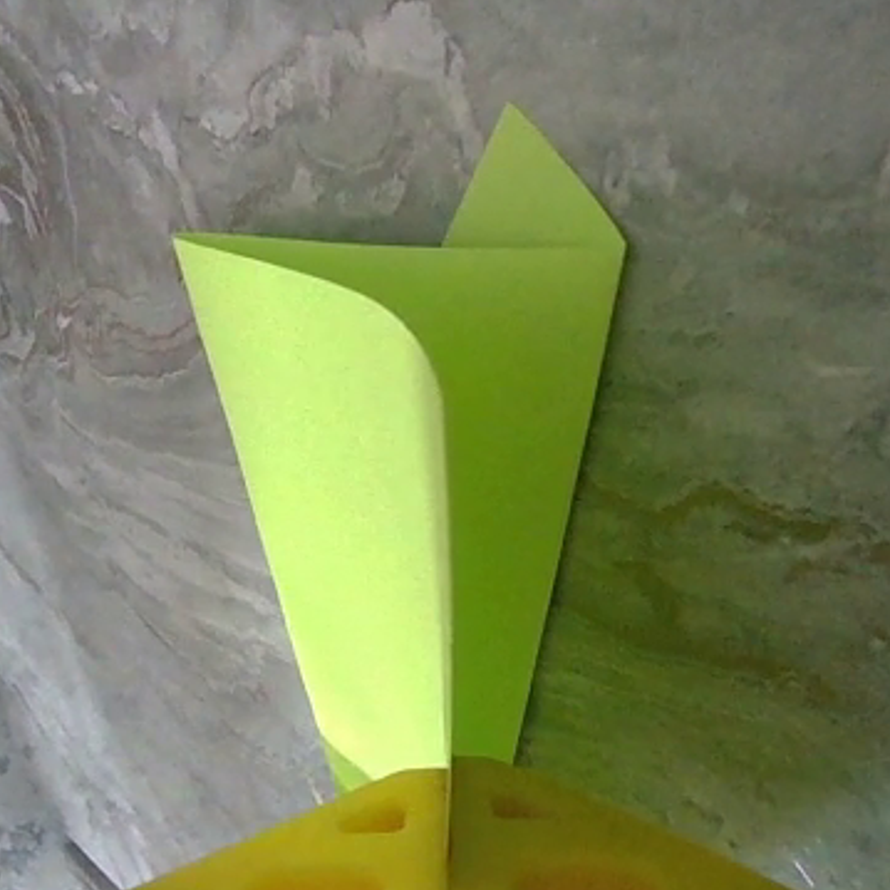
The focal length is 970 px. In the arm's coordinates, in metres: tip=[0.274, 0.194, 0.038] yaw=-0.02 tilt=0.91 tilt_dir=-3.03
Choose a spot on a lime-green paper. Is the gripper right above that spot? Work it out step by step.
Lime-green paper: pixel (402, 385)
Where the gripper would land: (619, 697)
Offset right in the picture ~ -0.029 m
Offset up in the picture ~ 0.029 m
Picture right, in the arm's axes = (cos(yaw), sin(yaw)) = (cos(-0.02), sin(-0.02)) = (1.000, -0.020)
Picture up, in the arm's axes = (-sin(yaw), cos(yaw)) = (0.020, 1.000)
Move = offset right * picture right + offset up * picture up = -0.029 * (1.000, -0.020) + 0.029 * (0.020, 1.000) = (-0.028, 0.030) m
Target = tip + move = (0.274, 0.194) + (-0.028, 0.030) = (0.246, 0.224) m
Length of the move = sqrt((-0.028)**2 + 0.030**2) = 0.041 m
Lined up (within 0.02 m)? 0.041 >= 0.02, so no
